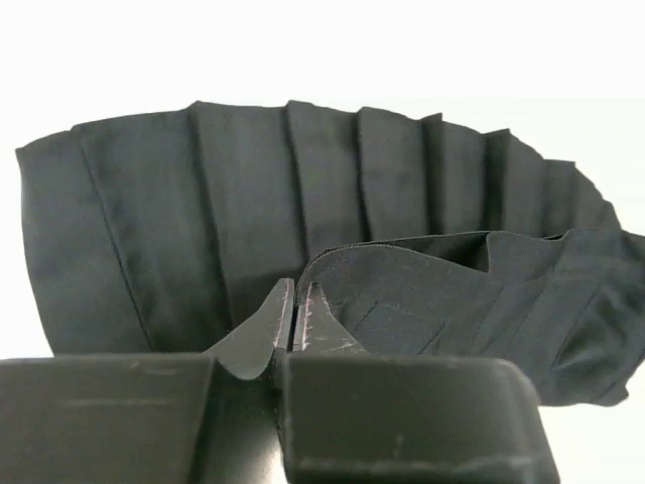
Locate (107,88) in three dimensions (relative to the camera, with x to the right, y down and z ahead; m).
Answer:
(-0.117, -0.089, 0.222)

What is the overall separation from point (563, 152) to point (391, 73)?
209 millimetres

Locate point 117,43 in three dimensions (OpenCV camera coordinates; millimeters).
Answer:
(-112, -115, 222)

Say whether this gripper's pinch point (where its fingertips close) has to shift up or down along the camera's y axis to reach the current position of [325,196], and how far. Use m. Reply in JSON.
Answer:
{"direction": "up", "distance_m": 0.048}

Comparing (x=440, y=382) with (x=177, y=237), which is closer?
(x=440, y=382)

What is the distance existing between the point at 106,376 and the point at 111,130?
0.209m

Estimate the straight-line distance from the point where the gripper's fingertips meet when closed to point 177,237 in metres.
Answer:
0.098

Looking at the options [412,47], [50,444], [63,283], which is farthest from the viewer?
[412,47]

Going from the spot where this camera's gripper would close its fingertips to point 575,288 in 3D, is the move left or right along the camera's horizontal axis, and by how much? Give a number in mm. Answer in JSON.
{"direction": "right", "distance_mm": 204}

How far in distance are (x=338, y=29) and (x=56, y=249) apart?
0.744 ft

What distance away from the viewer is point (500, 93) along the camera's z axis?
34.4 centimetres

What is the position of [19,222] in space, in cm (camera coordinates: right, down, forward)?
(-15.8, -1.3, 20.9)

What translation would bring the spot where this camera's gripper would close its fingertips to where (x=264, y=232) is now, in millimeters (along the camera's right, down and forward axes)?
(-24, -25, 84)

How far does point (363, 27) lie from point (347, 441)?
12.22 inches

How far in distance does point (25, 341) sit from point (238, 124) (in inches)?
6.61

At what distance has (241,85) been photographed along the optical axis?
9.94 inches

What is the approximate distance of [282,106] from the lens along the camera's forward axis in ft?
0.797

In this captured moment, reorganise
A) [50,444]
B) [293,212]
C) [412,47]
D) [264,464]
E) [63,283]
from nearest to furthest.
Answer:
[50,444] → [264,464] → [63,283] → [293,212] → [412,47]

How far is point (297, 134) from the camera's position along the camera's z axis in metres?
0.240

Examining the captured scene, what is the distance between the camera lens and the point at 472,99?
0.331 metres

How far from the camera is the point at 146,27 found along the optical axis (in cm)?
22.8

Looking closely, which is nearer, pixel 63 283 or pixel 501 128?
pixel 63 283

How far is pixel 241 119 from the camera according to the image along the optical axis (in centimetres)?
23.2

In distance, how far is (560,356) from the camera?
301 millimetres

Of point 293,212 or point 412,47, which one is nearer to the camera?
point 293,212

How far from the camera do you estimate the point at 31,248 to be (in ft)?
0.635

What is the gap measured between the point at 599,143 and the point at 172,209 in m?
0.426
